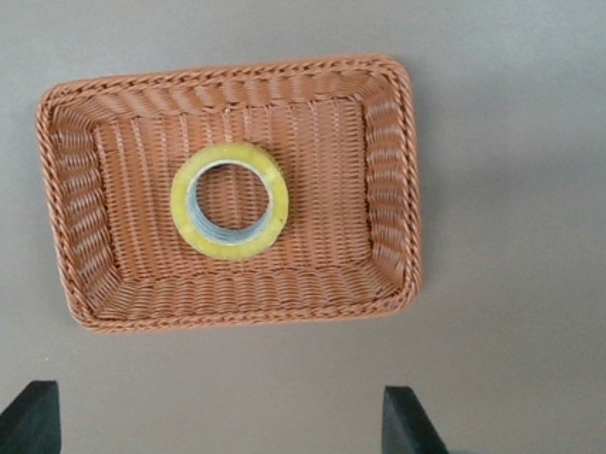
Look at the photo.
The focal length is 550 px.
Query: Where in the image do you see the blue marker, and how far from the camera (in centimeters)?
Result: Blue marker not visible.
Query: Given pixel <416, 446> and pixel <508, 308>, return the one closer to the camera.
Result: pixel <416, 446>
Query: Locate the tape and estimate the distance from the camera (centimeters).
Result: <230, 203>, 57 centimeters
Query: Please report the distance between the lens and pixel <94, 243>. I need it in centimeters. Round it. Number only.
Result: 55
